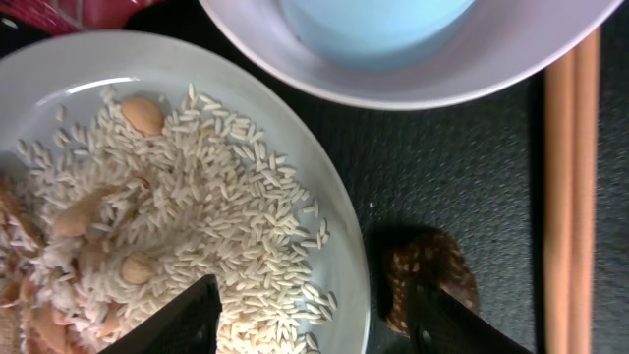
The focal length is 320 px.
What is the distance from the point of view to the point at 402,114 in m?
0.123

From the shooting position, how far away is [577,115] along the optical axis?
10.9 cm

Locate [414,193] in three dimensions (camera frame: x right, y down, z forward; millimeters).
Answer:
(39, 6, 125)

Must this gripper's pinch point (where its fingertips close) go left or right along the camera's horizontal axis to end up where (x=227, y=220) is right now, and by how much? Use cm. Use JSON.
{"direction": "left", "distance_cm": 3.3}

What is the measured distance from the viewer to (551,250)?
11.7 cm

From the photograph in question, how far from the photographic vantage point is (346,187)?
0.127m

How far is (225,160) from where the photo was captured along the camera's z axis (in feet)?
0.412

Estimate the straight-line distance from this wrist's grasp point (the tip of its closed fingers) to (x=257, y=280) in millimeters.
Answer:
36

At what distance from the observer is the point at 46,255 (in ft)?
0.381

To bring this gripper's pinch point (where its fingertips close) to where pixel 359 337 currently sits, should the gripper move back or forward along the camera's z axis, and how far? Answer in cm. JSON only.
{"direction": "forward", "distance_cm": 2.1}

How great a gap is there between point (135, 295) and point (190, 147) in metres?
0.057

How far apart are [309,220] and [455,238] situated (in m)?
0.058

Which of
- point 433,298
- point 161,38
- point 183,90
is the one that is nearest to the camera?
point 433,298

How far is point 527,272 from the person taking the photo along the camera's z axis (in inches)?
4.80

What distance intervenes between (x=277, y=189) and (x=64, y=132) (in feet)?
0.307

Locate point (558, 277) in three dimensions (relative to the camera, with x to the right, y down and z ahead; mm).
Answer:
(90, 37, 117)

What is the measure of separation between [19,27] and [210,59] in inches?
3.87

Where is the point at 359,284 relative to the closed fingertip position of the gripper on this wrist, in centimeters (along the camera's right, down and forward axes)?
(1.7, 0.7, 2.5)

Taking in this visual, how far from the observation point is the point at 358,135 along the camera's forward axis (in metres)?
0.126

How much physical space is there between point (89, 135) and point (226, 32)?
0.088 meters

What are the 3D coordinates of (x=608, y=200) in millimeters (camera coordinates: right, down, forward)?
(109, 8, 117)

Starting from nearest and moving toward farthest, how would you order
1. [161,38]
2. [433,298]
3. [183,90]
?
[433,298] < [161,38] < [183,90]

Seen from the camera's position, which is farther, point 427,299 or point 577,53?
point 577,53

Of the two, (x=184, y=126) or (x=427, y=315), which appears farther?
(x=184, y=126)

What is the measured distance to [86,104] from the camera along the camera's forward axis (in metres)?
0.130

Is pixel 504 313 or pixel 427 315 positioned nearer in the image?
pixel 427 315

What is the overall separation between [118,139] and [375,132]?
10.3cm
